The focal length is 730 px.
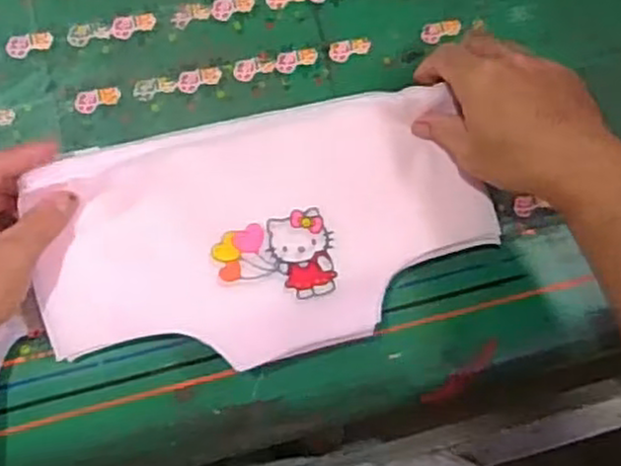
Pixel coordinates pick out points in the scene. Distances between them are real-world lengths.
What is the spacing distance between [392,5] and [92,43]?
236 mm

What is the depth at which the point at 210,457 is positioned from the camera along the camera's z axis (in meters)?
0.544

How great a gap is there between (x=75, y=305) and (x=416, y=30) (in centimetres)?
33.6

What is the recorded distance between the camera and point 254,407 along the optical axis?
1.783 ft

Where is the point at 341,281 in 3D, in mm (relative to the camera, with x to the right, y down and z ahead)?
(22, 35, 523)

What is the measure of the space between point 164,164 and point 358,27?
19.1 cm

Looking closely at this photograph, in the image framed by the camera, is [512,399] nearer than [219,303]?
No

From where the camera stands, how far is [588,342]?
0.585 meters

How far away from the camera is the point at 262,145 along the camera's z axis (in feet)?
1.732

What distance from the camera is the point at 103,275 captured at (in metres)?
0.509

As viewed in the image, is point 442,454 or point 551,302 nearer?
point 442,454

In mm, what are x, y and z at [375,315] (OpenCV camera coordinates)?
(46, 58, 512)

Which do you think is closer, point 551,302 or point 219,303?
point 219,303

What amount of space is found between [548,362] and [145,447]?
32.2 centimetres

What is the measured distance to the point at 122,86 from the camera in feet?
1.785

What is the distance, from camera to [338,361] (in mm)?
549

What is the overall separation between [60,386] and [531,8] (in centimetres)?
47.2

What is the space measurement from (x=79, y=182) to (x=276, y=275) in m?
0.153

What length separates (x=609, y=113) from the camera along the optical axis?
23.67 inches

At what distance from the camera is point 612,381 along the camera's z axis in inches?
22.46

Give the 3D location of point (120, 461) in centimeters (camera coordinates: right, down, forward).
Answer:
(-13.7, 16.5, 52.5)
